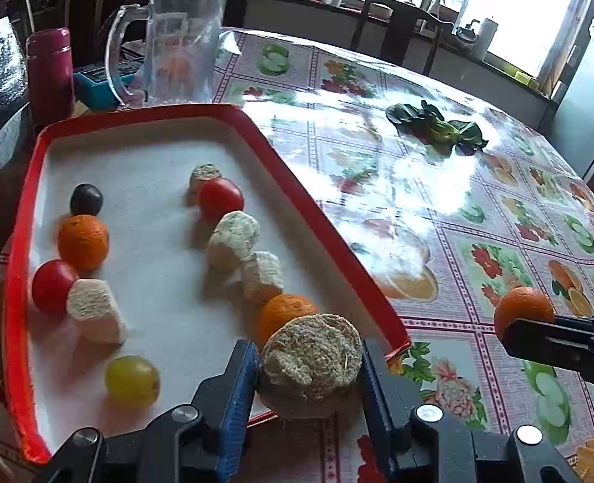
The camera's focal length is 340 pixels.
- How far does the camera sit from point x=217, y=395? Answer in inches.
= 3.4
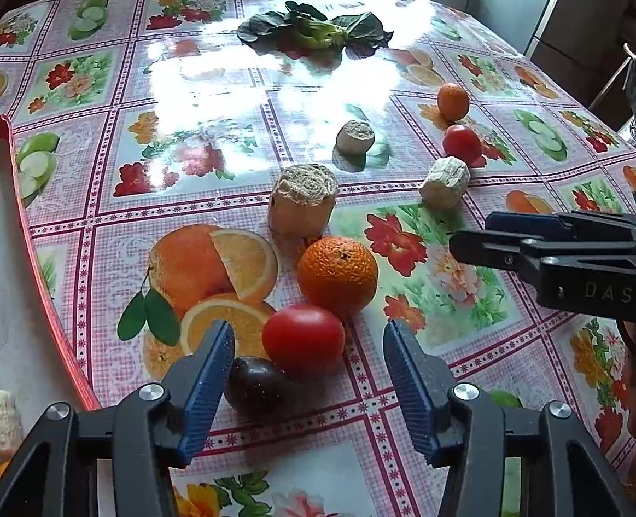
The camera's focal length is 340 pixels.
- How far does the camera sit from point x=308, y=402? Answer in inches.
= 5.3
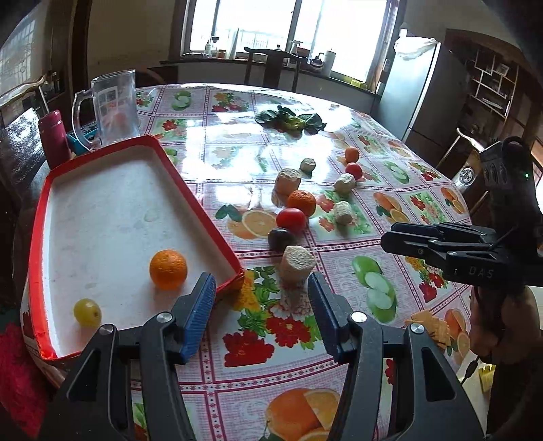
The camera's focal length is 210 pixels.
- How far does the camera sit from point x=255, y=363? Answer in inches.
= 5.4
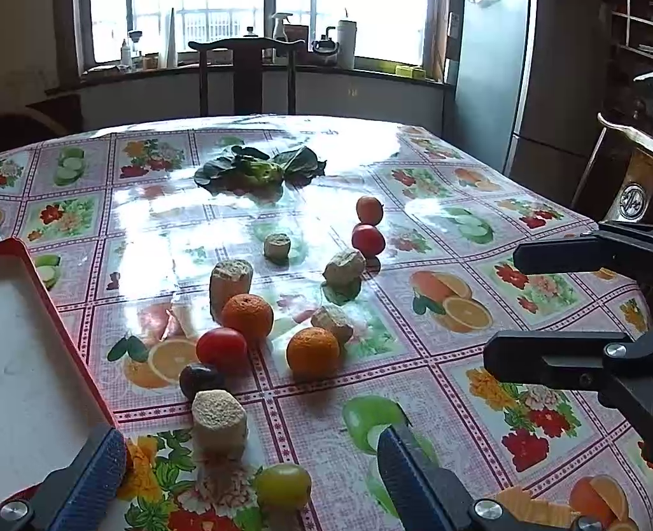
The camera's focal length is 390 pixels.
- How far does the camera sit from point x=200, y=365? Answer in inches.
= 8.6
